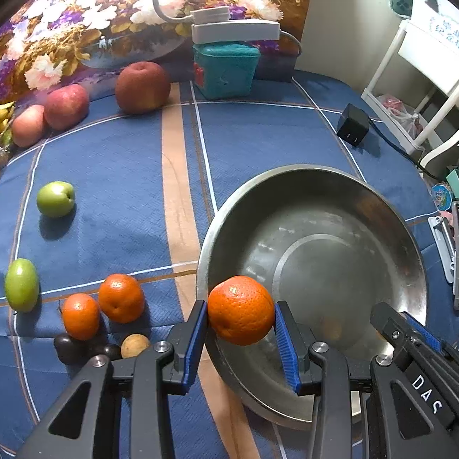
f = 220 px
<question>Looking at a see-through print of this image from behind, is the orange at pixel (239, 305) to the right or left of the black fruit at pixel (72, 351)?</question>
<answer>Left</answer>
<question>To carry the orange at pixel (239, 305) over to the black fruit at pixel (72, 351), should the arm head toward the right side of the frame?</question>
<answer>No</answer>
